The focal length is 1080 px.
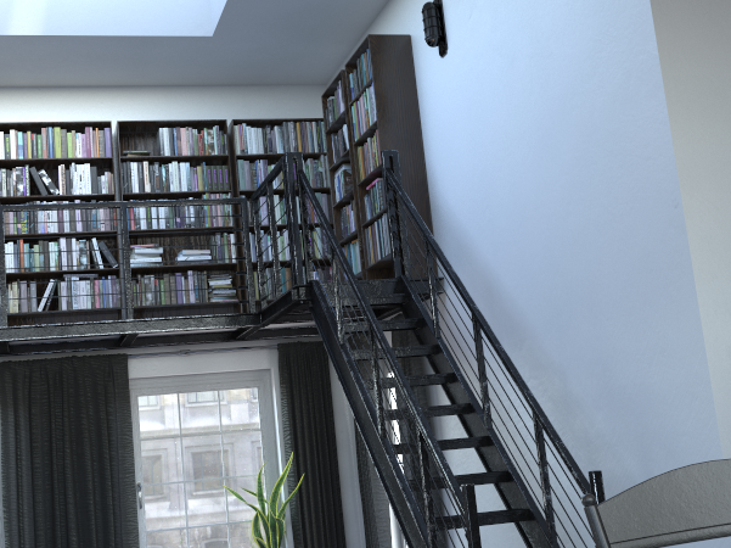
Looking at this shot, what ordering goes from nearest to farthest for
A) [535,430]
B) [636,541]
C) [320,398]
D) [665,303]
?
[636,541] < [665,303] < [535,430] < [320,398]

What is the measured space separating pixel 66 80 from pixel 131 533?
137 inches

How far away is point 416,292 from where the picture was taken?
6.44 metres

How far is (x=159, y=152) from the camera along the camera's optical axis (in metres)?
8.26

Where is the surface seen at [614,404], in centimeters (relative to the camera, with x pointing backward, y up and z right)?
(-490, -58, 110)

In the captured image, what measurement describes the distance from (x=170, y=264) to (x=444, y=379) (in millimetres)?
3184

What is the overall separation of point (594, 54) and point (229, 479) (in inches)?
188

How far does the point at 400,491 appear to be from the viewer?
5112 mm

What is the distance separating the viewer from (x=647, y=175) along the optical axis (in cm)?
455

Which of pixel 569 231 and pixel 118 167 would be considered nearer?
pixel 569 231

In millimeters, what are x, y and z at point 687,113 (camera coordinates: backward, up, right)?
(-4419, 644, 1290)

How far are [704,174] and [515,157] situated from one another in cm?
145

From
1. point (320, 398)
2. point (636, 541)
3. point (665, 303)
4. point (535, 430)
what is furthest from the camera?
point (320, 398)

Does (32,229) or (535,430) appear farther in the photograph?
(32,229)

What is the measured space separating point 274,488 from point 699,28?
484cm

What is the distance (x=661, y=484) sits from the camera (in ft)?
5.01

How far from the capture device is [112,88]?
8457mm

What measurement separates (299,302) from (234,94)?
9.30 ft

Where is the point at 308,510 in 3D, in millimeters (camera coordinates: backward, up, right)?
(-8232, -1799, -439)

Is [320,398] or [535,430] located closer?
[535,430]

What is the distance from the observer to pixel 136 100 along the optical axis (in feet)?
27.9

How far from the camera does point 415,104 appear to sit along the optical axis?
6977mm

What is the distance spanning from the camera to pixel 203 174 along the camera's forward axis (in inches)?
326
